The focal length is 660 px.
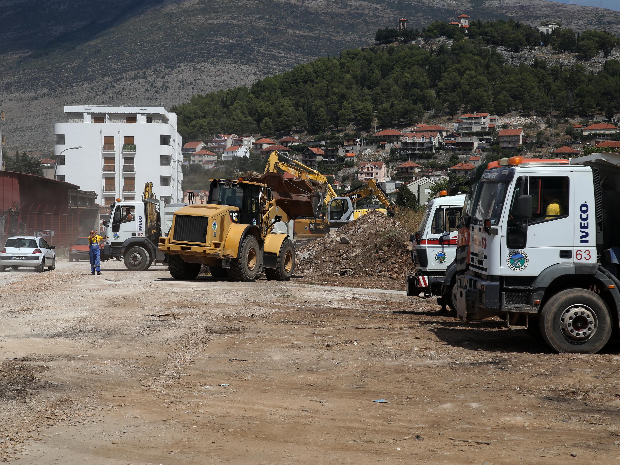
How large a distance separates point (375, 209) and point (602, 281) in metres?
24.5

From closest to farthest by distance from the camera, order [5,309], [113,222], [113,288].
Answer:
1. [5,309]
2. [113,288]
3. [113,222]

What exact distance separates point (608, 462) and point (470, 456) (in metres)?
1.04

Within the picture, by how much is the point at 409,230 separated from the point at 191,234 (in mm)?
10399

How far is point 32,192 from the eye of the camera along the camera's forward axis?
155ft

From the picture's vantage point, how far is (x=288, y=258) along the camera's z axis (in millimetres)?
23068

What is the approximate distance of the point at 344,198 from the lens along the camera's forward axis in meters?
37.5

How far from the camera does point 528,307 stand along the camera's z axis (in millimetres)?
9176

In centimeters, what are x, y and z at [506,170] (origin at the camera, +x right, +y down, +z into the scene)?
(280, -88, 947)

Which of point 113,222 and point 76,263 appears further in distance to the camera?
point 76,263

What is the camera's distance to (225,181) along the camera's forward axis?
70.7 feet

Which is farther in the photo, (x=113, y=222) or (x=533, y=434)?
(x=113, y=222)

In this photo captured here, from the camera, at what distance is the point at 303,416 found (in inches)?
249

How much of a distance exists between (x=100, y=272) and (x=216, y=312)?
480 inches

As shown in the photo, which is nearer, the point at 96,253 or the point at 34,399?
the point at 34,399

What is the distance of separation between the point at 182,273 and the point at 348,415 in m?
16.0

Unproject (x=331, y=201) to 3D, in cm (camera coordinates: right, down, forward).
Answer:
(121, -177, 3747)

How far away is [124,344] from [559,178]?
680 centimetres

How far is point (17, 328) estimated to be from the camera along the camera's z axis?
11.3 m

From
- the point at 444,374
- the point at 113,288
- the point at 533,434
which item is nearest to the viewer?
the point at 533,434

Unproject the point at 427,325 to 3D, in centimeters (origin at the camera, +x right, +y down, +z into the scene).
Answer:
(213, 168, 1203)

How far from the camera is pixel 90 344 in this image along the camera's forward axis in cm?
995

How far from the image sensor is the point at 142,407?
21.3ft
